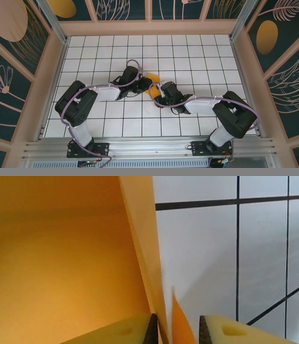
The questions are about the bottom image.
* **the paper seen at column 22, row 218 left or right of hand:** left
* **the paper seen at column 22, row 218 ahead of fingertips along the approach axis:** 3.3 cm
